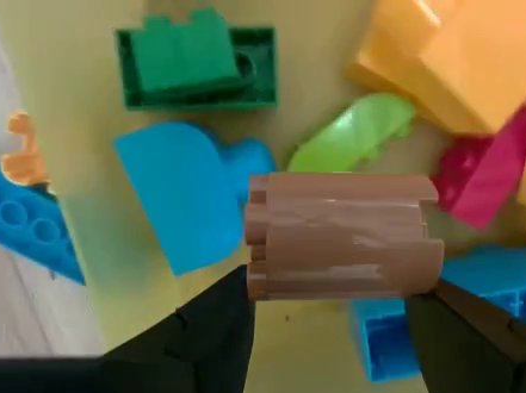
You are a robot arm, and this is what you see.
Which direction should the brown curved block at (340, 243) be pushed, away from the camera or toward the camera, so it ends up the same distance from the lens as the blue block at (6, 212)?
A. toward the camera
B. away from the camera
B. away from the camera
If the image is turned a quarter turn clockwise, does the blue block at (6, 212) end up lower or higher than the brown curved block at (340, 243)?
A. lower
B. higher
B. higher
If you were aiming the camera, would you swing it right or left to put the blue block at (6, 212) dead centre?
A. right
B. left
B. left
